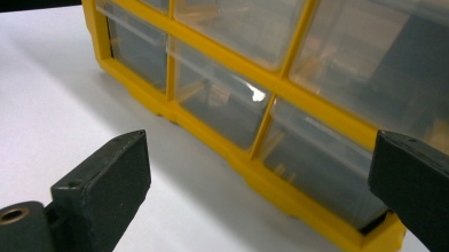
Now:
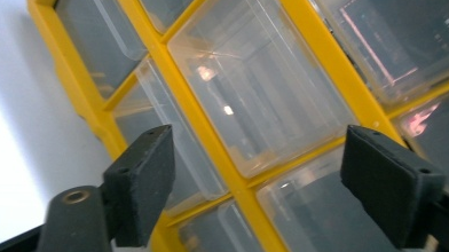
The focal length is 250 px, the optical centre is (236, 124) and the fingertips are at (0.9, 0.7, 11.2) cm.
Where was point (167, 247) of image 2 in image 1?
[262, 177]
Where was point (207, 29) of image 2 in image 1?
out of view
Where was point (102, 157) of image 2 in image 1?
[184, 135]
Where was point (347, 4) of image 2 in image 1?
out of view
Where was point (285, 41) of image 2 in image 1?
out of view
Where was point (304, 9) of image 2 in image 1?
out of view
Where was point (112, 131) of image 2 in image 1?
[180, 111]
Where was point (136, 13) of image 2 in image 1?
[148, 13]
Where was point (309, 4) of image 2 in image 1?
out of view
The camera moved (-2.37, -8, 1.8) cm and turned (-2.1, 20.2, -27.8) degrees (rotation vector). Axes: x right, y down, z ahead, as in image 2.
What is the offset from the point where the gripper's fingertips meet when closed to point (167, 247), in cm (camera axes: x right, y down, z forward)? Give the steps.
In image 1: (262, 177)
Lens distortion: small
With the camera's turn undone = (262, 177) rotated by (2.1, -20.2, 27.8) degrees = (149, 154)
Disparity in y = 154 - 247 = -93 px
Pixels from centre = 154 - 124 = 30 px
Depth = (focal length × move down - pixels from centre × move ahead) / disparity = (250 × (-8) - 30 × 1.8) / (-93) = (-2000 - 54) / (-93) = -2054 / (-93) = 22.1 cm
Right of the camera ≈ -6.1 cm
Down from the camera ≈ 11.1 cm
From the fingertips = (right, down, depth) - fingertips = (-6.1, 11.1, 22.1) - (0.9, 0.7, 11.2) = (-7.0, 10.4, 10.9) cm
Would closing now pinch that exact spot? no
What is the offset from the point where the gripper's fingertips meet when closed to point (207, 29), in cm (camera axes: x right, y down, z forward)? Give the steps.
In image 1: out of view, so can't triangulate
Estimated depth ≈ 16.6 cm
Right of the camera = (x - centre x) × depth / focal length = (207 - 236) × 16.6 / 250 = -1.9 cm
Down from the camera = (y - centre y) × depth / focal length = (29 - 124) × 16.6 / 250 = -6.3 cm
From the fingertips = (right, down, depth) - fingertips = (-1.9, -6.3, 16.6) - (0.9, 0.7, 11.2) = (-2.8, -7.0, 5.4) cm
Would closing now pinch that exact spot? no
